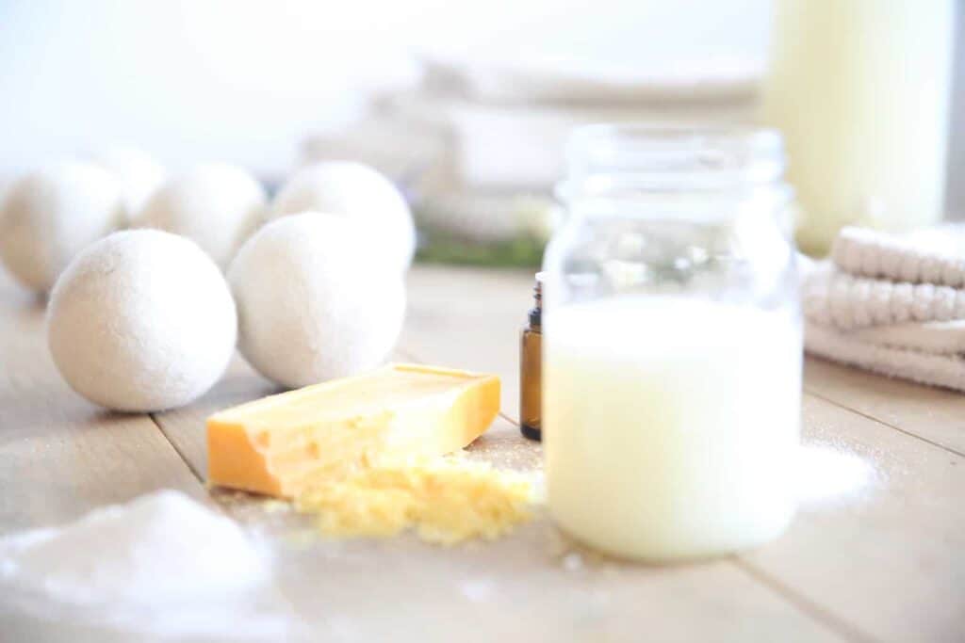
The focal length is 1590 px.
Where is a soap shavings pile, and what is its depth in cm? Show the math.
Position in the image: (422, 501)
Opposite edges: (294, 504), (537, 497)
Size in the image = √((537 − 294)² + (504 − 497)²) = 243 px
True size ≈ 7.8 cm
Depth = focal length × true size / size in the image = 1590 × 7.8 / 243 = 51.0 cm
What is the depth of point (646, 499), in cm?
46.7
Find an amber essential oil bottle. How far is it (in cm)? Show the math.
Position in the image: (531, 369)
Opposite edges: (529, 437), (538, 273)
Size in the image = √((538 − 529)² + (437 − 273)²) = 164 px
True size ≈ 5.9 cm
Depth = focal length × true size / size in the image = 1590 × 5.9 / 164 = 57.2 cm
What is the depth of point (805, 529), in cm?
49.1
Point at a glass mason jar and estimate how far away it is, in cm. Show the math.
Position in the image: (674, 345)
Opposite edges: (670, 557), (674, 133)
Size in the image = √((674 − 670)² + (557 − 133)²) = 424 px
True size ≈ 12.7 cm
Depth = focal length × true size / size in the image = 1590 × 12.7 / 424 = 47.6 cm
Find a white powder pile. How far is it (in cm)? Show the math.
Position in the image: (832, 474)
Opposite edges: (797, 474), (878, 477)
Size in the image = √((878 − 797)² + (477 − 474)²) = 81 px
True size ≈ 2.7 cm
Depth = focal length × true size / size in the image = 1590 × 2.7 / 81 = 53.0 cm
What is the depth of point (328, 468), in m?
0.527
